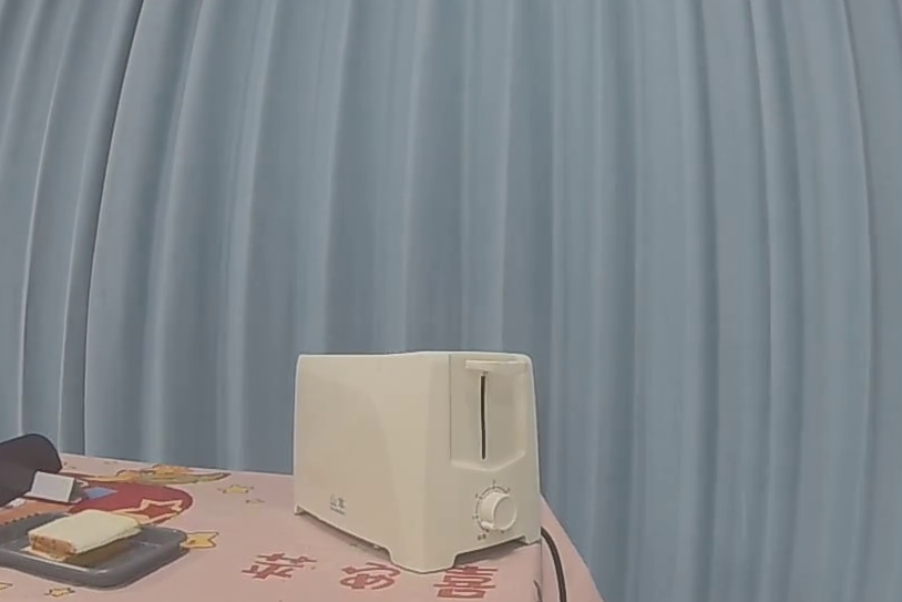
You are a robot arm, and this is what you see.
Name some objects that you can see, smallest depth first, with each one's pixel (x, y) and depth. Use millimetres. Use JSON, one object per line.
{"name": "bread slice", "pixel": [90, 536], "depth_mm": 347}
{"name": "cream toaster", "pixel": [429, 460], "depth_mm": 407}

